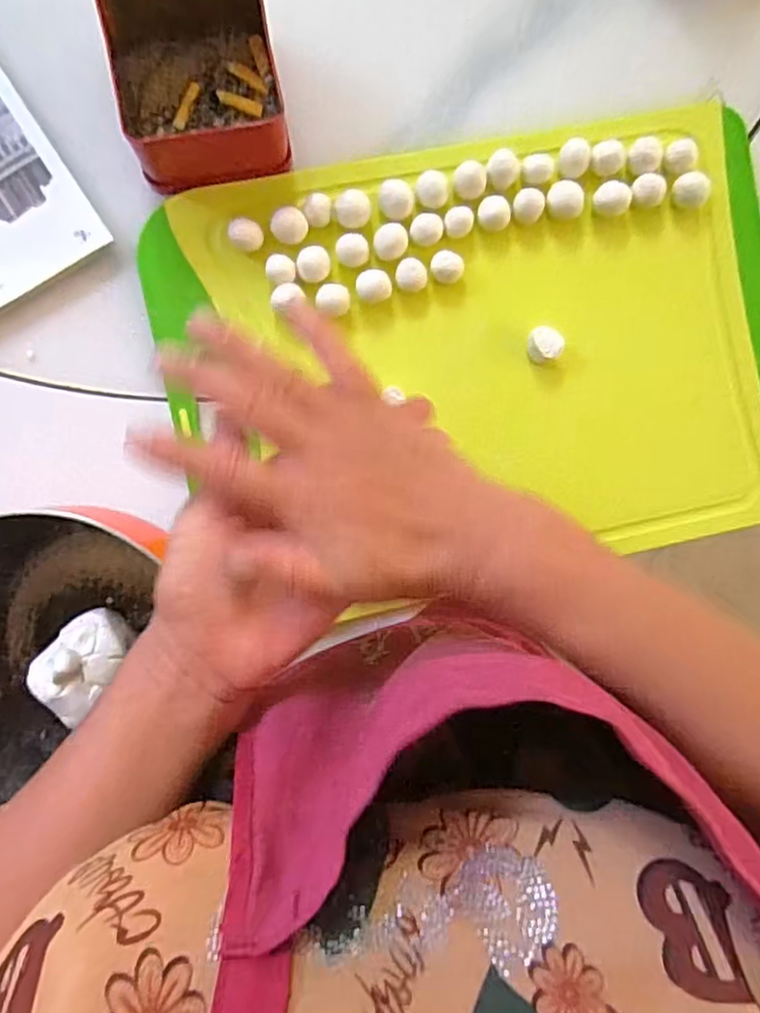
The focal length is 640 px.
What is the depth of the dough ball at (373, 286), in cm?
41.6
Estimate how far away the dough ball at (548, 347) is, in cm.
42.5
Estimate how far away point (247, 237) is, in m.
0.400
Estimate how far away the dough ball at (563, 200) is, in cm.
42.6
